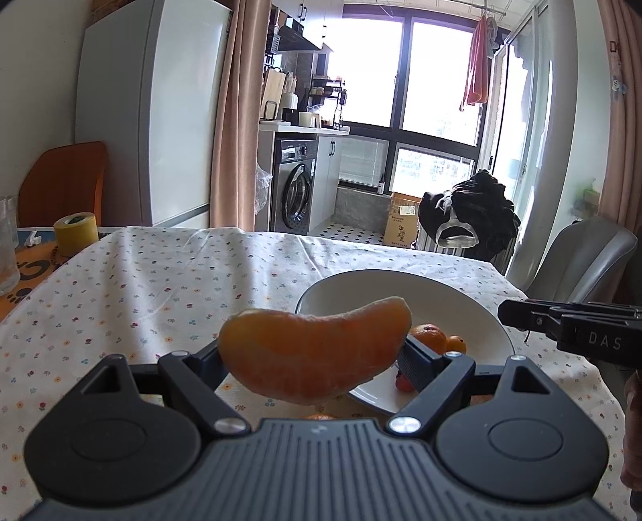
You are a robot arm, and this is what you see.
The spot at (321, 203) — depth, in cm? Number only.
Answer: 245.9
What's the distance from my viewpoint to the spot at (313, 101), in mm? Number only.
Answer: 2530
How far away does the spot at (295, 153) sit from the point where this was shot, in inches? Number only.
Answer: 68.9
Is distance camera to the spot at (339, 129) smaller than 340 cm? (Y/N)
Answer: Y.
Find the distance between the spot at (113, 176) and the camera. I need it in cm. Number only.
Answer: 83.4
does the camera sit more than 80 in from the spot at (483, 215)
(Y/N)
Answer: N.
